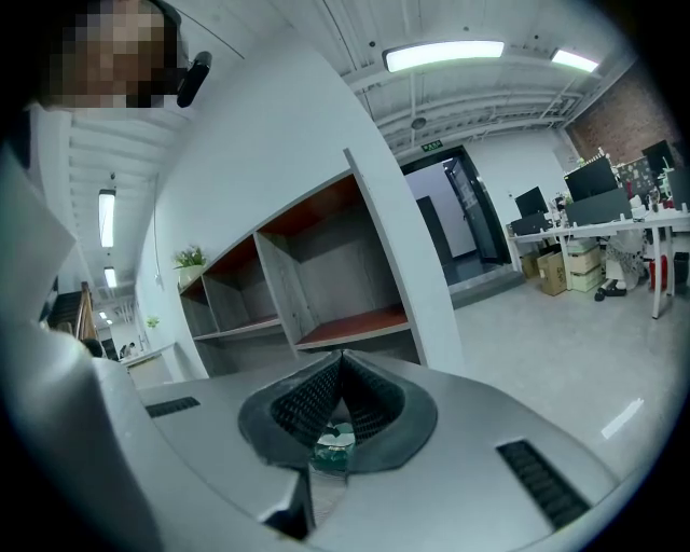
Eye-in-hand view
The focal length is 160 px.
- deeper of the point at (479, 216) and the point at (258, 345): the point at (479, 216)
- extra camera distance the point at (470, 285) compared to the point at (370, 268): 81.4 in
- 3D distance between the point at (349, 197) and the point at (370, 268): 6.8 in
- the point at (349, 197) range from camera: 13.4 in
- line length the point at (470, 285) to the point at (479, 216): 57.2 in
